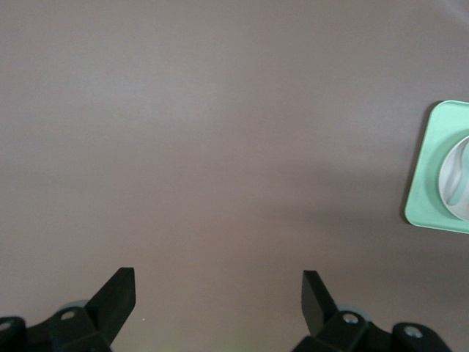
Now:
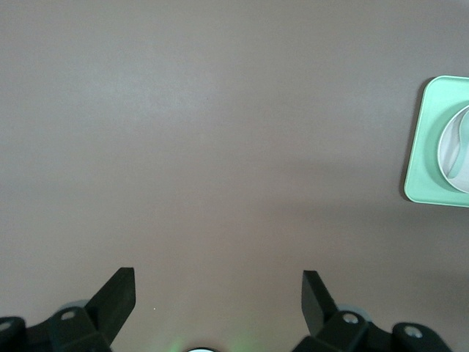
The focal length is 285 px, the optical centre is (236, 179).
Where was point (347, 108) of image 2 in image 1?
[352, 127]
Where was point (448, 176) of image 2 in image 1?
[448, 203]
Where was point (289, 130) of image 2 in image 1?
[291, 146]
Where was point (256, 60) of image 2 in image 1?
[262, 73]
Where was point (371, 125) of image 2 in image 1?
[374, 145]
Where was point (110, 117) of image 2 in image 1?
[109, 122]
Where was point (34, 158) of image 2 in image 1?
[28, 159]
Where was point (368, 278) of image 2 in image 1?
[363, 299]
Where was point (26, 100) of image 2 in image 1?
[24, 99]
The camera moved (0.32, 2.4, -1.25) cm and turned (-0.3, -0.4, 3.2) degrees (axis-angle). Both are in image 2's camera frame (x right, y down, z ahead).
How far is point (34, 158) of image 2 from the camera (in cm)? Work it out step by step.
Same point in image 1: (28, 159)
Lens distortion: small
With the camera's turn undone = (28, 159) rotated by (0.3, 0.4, -3.2) degrees = (30, 169)
Parallax in y = 169 - 158 = 11 px
Pixels from centre = 169 - 179 = -10 px
Depth = (focal length · move down - pixels from centre · move ahead) / parallax = (285 · 2.4 - (-10) · (-1.25)) / 11 = (684 - 12.5) / 11 = 671.5 / 11 = 61.0 cm
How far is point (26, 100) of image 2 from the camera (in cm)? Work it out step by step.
Same point in image 1: (24, 99)
Lens distortion: small
With the camera's turn undone = (24, 99) rotated by (0.3, 0.4, -3.2) degrees = (23, 110)
Parallax in y = 110 - 100 = 10 px
Pixels from centre = 110 - 179 = -69 px
Depth = (focal length · move down - pixels from centre · move ahead) / parallax = (285 · 2.4 - (-69) · (-1.25)) / 10 = (684 - 86.25) / 10 = 597.75 / 10 = 59.8 cm
